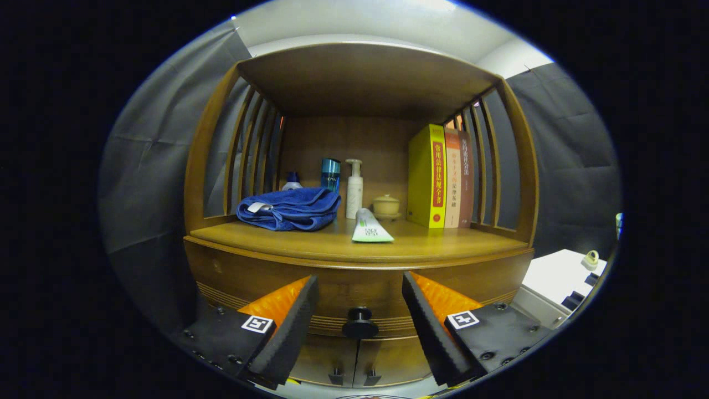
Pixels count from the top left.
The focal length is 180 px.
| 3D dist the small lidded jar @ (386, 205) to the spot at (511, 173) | 73.8 cm |
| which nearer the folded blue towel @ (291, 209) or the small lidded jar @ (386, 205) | the folded blue towel |
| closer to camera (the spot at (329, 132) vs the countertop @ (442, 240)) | the countertop @ (442, 240) |
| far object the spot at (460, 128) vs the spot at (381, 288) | the spot at (460, 128) |
